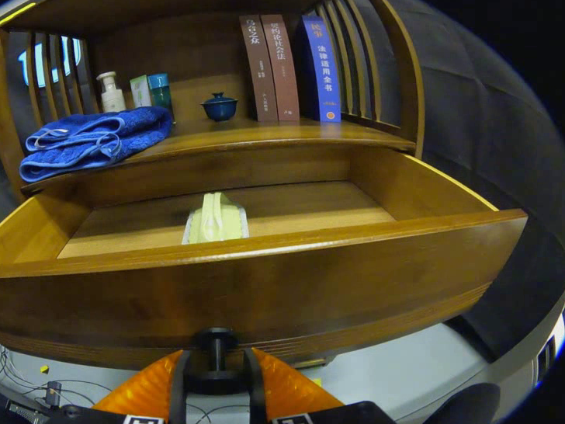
Prompt: Could you estimate how far the point at (208, 140) is from the camera? In inches, please. Answer in JSON.
Response: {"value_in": 11.0}

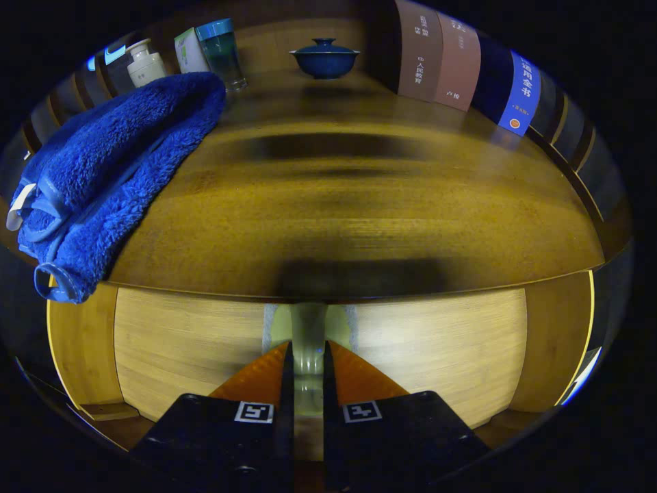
Prompt: Could you estimate how far the point at (196, 119) is from the camera? In inches, please. Answer in JSON.
Response: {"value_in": 4.1}

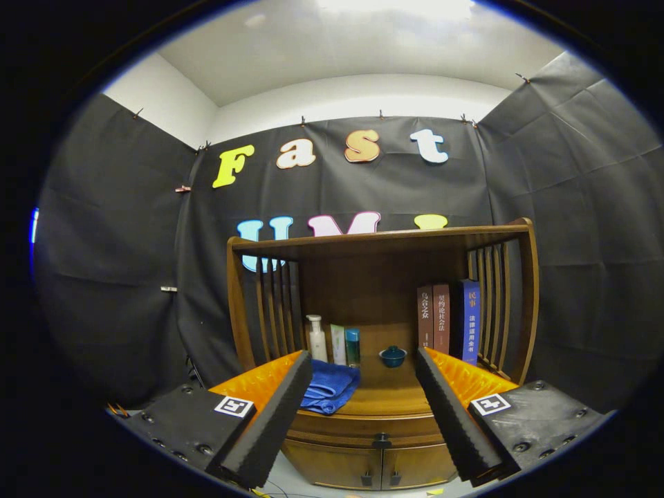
Prompt: Could you estimate how far the point at (382, 94) is from the camera? In inches, please. Answer in JSON.
Response: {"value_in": 53.9}

